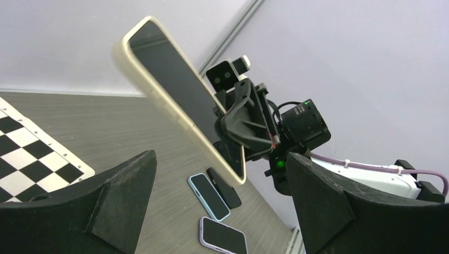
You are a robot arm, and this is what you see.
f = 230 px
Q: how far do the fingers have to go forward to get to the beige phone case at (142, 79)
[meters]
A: 0.027
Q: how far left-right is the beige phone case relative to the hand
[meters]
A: left by 0.045
